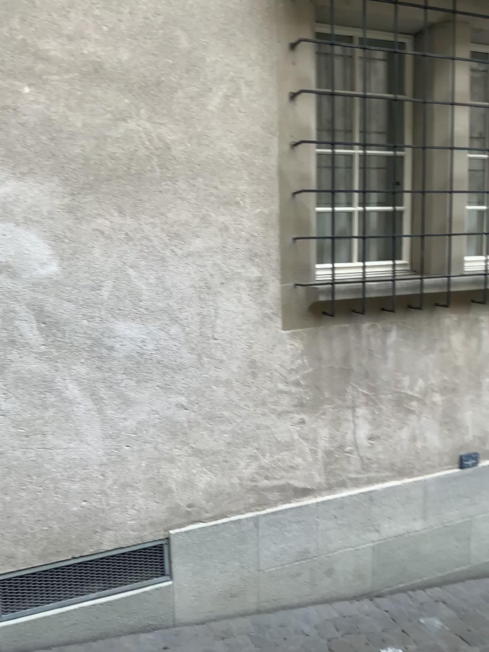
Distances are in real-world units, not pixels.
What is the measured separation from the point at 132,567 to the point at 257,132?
6.07 ft

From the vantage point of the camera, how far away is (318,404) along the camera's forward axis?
8.05 ft

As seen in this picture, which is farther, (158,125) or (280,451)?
(280,451)

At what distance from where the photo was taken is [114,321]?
2061mm

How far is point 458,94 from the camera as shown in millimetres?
2482

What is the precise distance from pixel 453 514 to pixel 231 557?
1145 millimetres

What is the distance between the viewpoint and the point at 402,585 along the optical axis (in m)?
2.74

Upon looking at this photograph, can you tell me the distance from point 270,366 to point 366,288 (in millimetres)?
552

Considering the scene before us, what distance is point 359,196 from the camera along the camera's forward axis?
252 centimetres

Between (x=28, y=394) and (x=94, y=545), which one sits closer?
(x=28, y=394)

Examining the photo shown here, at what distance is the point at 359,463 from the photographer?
2586 millimetres

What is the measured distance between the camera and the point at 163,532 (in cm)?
225

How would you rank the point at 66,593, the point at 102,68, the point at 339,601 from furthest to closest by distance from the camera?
the point at 339,601
the point at 66,593
the point at 102,68

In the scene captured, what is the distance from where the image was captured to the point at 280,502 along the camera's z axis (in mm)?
2449

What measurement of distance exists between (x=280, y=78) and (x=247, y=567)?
81.9 inches

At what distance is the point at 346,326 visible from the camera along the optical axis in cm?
245

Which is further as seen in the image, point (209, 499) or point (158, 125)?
point (209, 499)

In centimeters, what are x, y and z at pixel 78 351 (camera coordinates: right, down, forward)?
(-62, 12, 203)

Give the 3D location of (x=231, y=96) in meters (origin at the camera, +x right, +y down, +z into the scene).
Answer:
(-0.05, -0.87, 2.13)

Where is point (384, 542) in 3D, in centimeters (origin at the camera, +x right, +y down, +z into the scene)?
(69, 110, 267)

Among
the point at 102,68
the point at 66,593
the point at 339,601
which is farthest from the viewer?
the point at 339,601

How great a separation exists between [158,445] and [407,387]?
4.01 feet

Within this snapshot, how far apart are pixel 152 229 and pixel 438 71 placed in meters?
1.53
